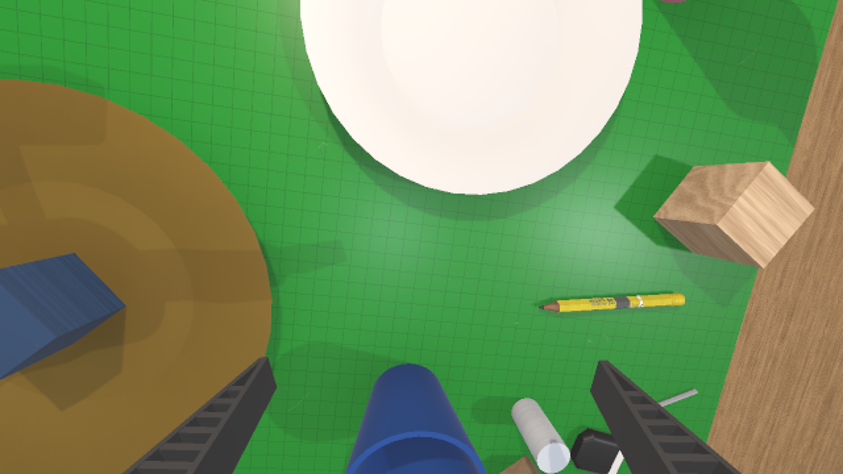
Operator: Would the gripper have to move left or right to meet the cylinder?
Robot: right
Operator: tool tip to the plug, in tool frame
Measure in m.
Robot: 0.128 m to the right, 0.167 m down, 0.080 m forward
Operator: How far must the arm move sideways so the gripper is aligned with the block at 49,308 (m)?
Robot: 0.193 m to the left
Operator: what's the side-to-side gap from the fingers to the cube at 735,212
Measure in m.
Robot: 0.175 m to the right
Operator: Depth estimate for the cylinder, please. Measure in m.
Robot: 0.205 m
